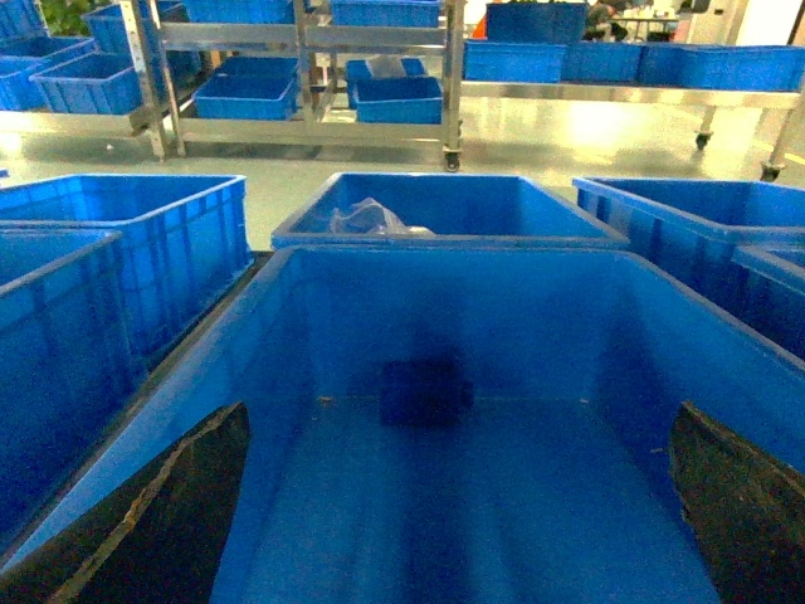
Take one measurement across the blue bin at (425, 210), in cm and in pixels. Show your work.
True span ≈ 34.3 cm
Opposite edges: (300, 210), (583, 211)
Span in pixels = sqrt((583 - 300)^2 + (211 - 210)^2) = 283 px
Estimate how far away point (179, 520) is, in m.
0.075
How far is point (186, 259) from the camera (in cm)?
67.8
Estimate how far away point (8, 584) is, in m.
0.059
